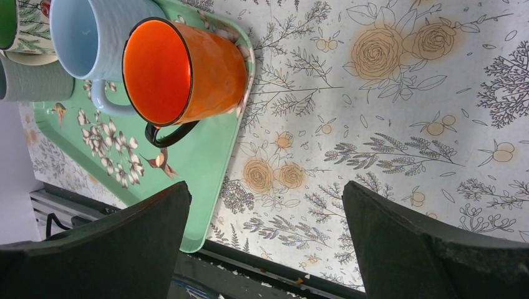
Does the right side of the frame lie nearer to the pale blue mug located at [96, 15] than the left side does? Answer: no
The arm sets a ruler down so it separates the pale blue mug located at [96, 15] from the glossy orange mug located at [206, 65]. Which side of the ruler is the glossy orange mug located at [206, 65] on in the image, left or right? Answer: right
